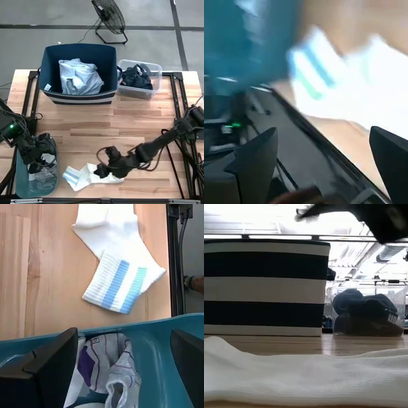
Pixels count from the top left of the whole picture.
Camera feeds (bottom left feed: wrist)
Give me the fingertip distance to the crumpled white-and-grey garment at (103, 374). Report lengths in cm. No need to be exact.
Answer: My estimate: 15 cm.
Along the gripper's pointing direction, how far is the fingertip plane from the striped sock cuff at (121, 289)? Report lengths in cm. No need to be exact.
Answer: About 17 cm along the axis.
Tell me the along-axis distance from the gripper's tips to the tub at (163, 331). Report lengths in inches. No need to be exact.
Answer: Close to 5 in.
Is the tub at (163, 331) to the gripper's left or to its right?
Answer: Right, no doubt.
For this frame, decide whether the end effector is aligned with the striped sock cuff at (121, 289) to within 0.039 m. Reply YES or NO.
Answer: YES
